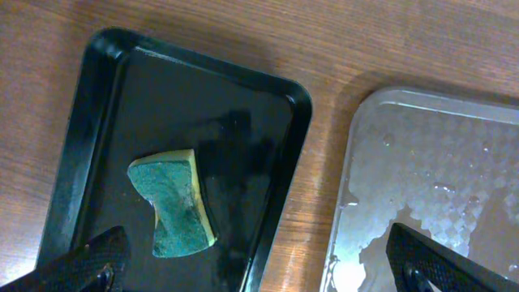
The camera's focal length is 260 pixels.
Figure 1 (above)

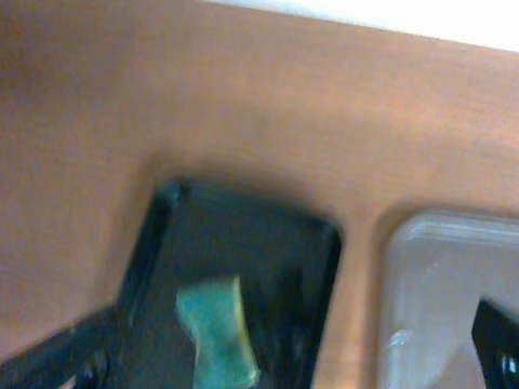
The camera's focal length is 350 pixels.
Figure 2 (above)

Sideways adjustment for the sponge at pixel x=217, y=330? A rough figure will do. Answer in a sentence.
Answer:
It comes to 0.09 meters left.
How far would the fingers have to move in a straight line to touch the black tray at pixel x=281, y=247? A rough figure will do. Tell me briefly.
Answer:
0.29 meters.
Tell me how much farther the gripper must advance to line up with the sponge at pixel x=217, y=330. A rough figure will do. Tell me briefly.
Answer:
About 0.18 meters along the axis.
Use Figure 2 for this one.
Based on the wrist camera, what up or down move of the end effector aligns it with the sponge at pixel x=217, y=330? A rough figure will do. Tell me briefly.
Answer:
0.20 meters down in the tool frame.
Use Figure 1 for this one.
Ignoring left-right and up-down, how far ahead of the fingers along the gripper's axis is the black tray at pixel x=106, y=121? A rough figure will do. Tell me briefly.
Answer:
Something like 0.16 meters.
